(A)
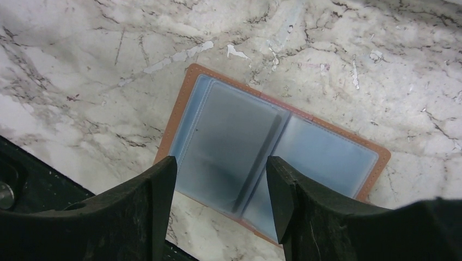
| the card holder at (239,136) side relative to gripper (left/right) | right |
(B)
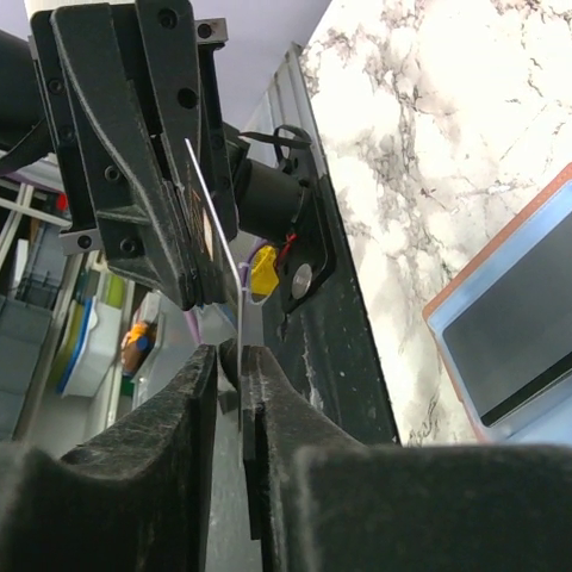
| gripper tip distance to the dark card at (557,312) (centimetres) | 14 |
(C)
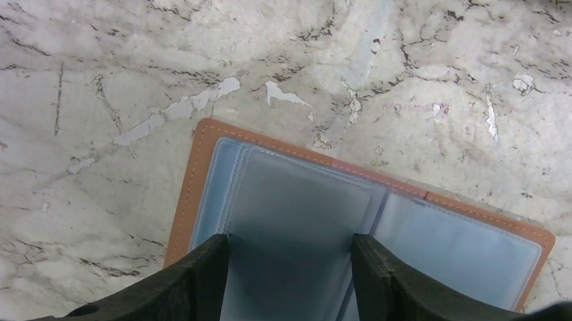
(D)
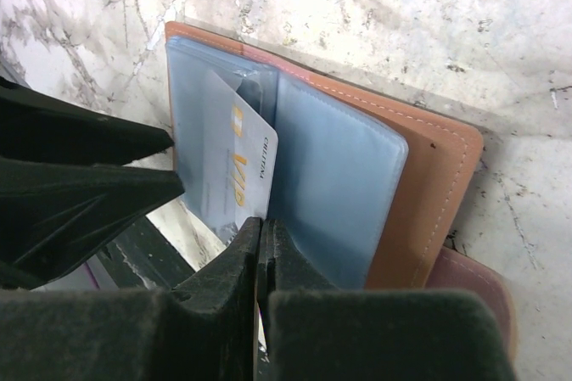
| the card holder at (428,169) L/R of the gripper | right |
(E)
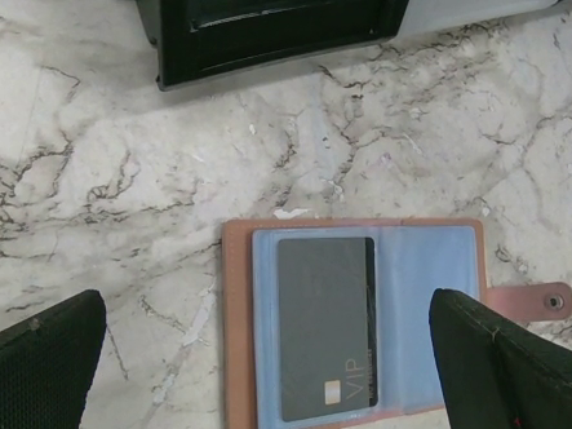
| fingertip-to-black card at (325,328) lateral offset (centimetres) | right: 2 |
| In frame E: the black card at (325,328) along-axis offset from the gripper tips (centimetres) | 6 |
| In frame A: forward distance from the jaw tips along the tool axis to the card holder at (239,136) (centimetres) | 3 |
